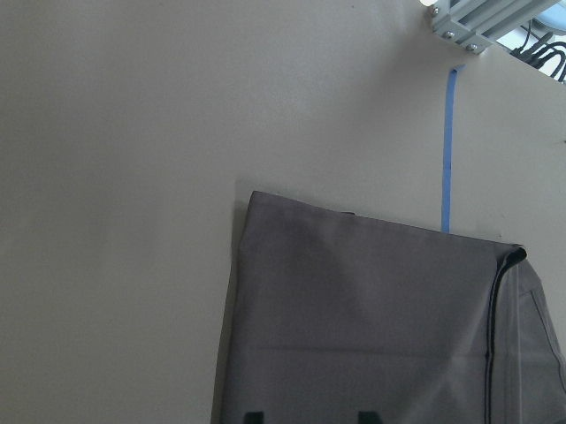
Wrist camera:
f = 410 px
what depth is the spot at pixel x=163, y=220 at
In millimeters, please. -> approx. 269 mm
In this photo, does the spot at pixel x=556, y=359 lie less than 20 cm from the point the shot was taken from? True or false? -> false
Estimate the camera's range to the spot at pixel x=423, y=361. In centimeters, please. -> approx. 33.6 cm
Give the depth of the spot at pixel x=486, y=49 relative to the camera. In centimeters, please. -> approx. 44.7 cm
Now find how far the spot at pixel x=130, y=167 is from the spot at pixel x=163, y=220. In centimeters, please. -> approx. 4.0 cm
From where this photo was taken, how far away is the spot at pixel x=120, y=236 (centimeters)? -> approx. 25.6 cm
